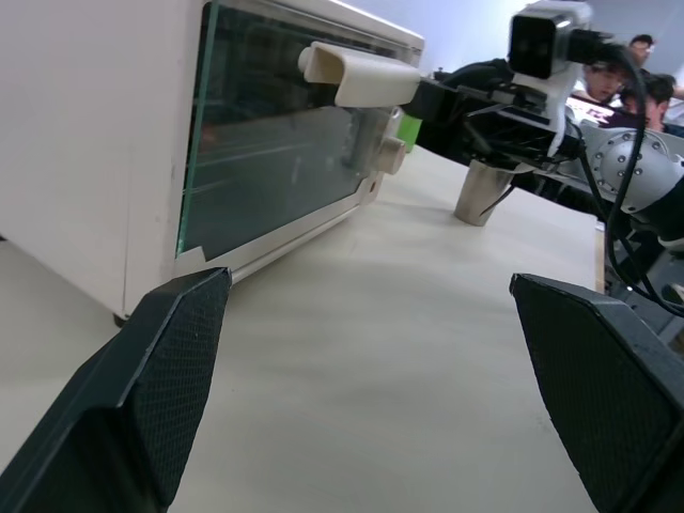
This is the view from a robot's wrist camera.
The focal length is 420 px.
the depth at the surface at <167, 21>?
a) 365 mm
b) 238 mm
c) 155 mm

c

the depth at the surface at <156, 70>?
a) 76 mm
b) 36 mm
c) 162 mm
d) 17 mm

c

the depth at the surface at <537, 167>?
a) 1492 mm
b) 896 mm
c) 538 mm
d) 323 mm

d

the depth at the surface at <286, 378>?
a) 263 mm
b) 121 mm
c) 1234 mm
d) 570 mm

a

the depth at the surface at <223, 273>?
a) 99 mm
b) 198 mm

a

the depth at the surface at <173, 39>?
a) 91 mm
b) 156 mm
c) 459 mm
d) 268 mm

b

